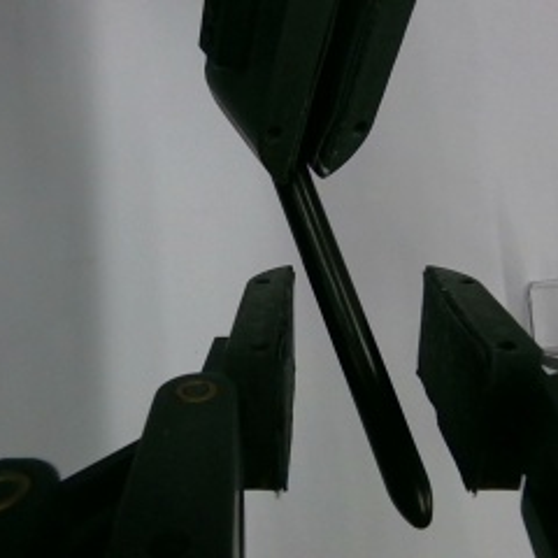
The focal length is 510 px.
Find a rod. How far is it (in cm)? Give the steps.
Position in the image: (373, 391)
Edges: (293, 179), (423, 527)
Size in pixels = sqrt((423 - 293)^2 + (527 - 179)^2) = 371 px
Actual size ≈ 6.5 cm
Depth = focal length * actual size / size in pixels = 510 * 6.5 / 371 = 8.9 cm
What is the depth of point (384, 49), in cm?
8.2
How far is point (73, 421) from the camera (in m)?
0.177
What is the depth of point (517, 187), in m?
0.314
